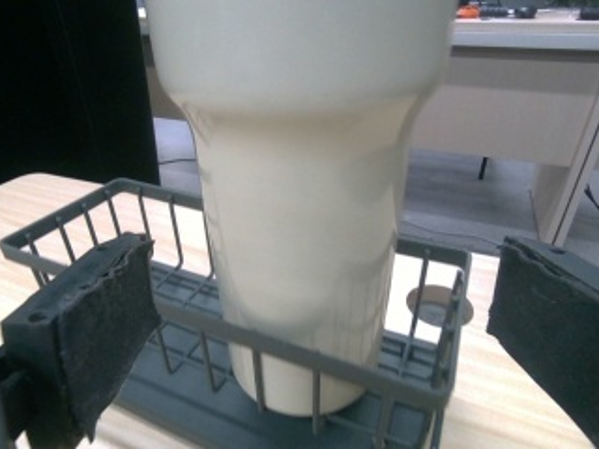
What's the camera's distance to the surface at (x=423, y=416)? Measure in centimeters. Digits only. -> 21.9
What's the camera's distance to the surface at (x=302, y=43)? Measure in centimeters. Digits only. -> 9.6
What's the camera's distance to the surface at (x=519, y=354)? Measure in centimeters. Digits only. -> 8.9
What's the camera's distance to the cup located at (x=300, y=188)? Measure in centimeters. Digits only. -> 12.2
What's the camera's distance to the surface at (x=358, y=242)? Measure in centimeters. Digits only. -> 13.8
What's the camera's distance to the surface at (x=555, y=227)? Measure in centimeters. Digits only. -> 147.7
